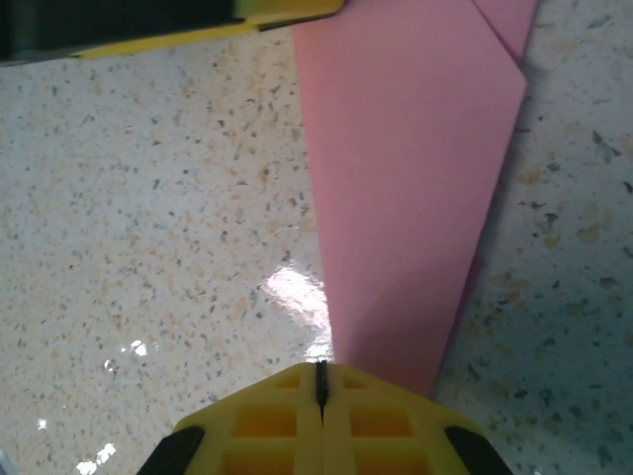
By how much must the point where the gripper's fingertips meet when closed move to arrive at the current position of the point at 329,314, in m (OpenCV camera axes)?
(0.002, -0.014, 0.015)

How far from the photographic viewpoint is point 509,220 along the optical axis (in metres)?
0.085

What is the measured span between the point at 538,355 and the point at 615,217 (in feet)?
0.108

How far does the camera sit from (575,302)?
0.264 ft

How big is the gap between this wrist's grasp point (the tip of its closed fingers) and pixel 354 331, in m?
0.017

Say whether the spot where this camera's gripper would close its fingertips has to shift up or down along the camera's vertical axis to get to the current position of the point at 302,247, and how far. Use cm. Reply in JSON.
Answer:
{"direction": "up", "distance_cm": 3.3}

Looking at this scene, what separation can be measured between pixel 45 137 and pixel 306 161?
132 millimetres

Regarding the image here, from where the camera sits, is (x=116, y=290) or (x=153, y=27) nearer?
(x=153, y=27)

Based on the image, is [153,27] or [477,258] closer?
[153,27]

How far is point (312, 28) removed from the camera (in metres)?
0.102

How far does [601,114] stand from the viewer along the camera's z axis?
7.6 cm

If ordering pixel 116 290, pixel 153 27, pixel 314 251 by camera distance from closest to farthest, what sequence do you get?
1. pixel 153 27
2. pixel 314 251
3. pixel 116 290

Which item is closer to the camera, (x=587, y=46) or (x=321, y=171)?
(x=587, y=46)

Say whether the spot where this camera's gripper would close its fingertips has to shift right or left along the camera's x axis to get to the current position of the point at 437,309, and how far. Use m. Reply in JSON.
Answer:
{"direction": "right", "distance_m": 0.027}

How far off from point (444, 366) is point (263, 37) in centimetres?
10.2

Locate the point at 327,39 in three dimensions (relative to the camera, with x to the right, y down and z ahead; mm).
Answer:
(3, -53, 100)

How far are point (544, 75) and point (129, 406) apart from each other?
176mm

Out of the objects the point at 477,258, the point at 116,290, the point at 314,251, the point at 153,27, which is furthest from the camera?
the point at 116,290

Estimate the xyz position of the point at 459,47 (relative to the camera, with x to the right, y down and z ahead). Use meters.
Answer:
(0.031, -0.043, 0.085)

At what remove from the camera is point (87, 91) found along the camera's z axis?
0.152 meters

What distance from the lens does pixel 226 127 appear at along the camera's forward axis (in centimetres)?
12.0

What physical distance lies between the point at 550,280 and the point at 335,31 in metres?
0.079

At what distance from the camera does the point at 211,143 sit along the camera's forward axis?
124mm

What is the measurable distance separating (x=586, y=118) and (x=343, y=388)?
73 millimetres

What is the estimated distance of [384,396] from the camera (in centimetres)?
7.3

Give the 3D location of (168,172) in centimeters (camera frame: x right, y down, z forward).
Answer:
(-5.2, -2.4, 13.4)

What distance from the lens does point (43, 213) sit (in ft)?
0.570
